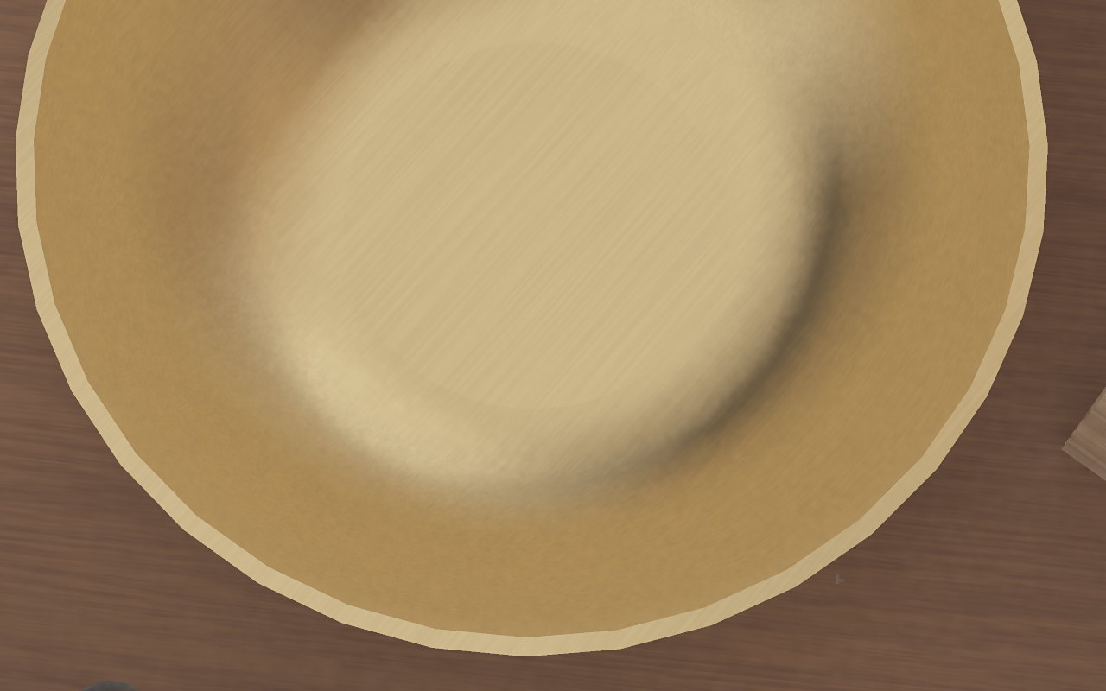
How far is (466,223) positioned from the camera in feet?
1.633

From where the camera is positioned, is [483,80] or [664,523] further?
[483,80]

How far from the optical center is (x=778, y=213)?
19.56 inches

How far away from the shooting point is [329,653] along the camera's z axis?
18.99 inches

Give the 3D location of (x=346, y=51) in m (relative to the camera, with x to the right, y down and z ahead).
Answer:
(-0.037, -0.053, 0.504)

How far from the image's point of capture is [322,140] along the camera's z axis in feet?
1.644

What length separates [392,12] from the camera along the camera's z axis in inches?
19.91

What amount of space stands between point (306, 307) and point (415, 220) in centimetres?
2.5

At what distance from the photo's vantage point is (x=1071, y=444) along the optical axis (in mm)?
485

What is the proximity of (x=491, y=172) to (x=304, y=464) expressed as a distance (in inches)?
2.58

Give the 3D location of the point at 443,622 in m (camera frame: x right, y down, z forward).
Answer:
(-0.017, 0.044, 0.441)

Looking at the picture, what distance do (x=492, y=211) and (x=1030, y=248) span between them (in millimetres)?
101

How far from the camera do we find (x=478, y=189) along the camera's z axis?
49.9 cm

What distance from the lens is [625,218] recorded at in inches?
19.60

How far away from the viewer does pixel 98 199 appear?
471 mm

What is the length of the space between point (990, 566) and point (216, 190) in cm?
15.1

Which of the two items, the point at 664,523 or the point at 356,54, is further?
the point at 356,54

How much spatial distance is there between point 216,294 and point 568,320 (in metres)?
0.062

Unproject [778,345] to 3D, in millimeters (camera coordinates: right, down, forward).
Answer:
(40, 0, 488)

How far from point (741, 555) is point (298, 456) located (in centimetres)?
7.9
